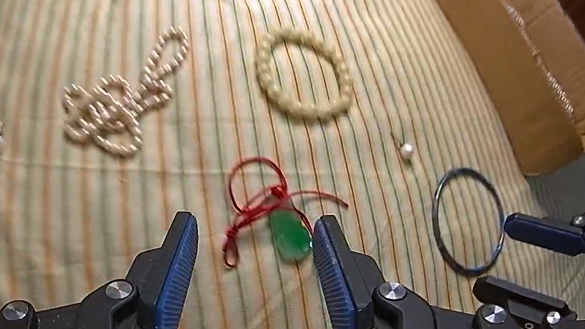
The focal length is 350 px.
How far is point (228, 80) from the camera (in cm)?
18.5
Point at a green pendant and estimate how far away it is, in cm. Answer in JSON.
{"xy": [291, 238], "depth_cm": 15.9}
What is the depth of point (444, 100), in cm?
22.4
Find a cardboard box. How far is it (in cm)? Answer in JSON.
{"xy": [542, 78], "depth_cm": 18.4}
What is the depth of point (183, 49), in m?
0.185
